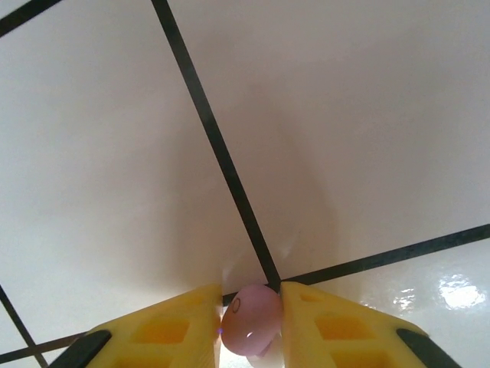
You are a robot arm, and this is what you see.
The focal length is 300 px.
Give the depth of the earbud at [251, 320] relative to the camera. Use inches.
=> 3.3
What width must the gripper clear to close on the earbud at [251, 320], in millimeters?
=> 16
